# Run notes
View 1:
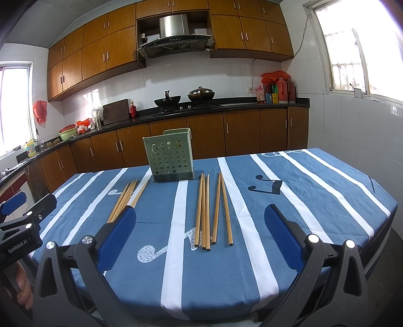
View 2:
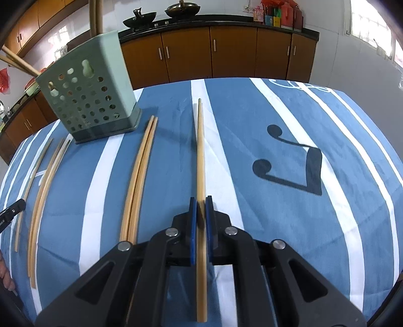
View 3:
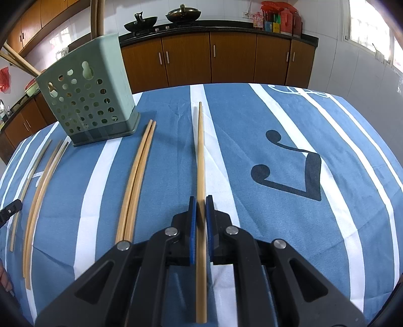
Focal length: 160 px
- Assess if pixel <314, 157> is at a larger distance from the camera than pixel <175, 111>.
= No.
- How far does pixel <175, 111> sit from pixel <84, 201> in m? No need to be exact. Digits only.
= 0.2
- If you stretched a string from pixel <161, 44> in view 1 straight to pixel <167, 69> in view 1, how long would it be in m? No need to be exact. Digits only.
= 0.5
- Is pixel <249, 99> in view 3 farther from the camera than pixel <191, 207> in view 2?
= Yes.
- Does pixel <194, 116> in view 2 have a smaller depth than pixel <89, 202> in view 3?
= No.
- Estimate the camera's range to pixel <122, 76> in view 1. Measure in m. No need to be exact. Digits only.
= 1.7
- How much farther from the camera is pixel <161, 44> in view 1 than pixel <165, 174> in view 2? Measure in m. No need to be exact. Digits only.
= 1.1
